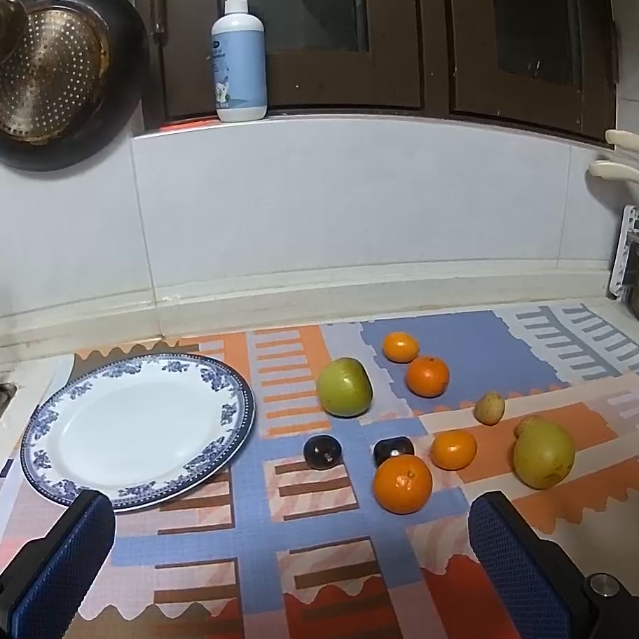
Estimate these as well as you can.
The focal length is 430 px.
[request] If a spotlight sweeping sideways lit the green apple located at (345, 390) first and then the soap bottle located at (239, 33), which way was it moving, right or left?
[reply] left
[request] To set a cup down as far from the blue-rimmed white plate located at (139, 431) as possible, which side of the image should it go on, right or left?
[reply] right
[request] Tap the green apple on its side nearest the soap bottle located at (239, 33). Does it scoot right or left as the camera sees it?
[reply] right
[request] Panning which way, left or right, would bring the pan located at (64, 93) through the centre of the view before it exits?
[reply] left
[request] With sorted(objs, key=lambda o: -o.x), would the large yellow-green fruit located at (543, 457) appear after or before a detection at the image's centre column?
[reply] before
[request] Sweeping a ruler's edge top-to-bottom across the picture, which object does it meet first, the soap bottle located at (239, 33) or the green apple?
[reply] the soap bottle
